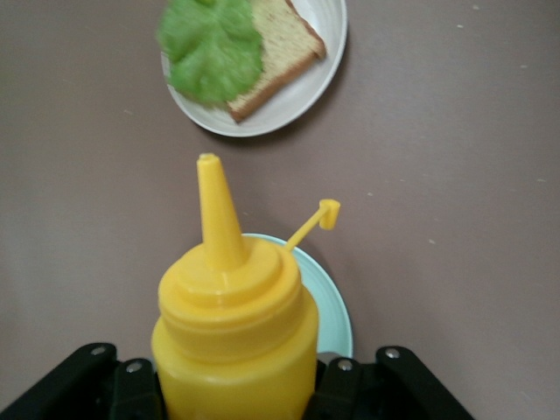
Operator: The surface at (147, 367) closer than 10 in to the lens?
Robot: Yes.
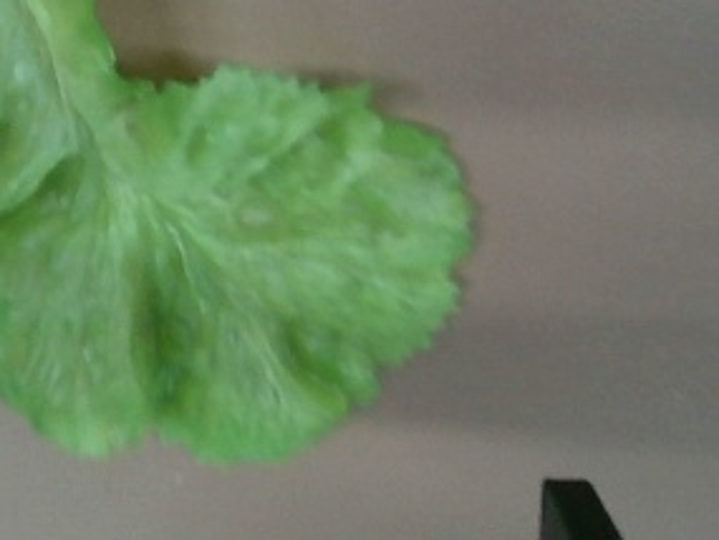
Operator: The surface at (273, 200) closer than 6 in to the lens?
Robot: No.
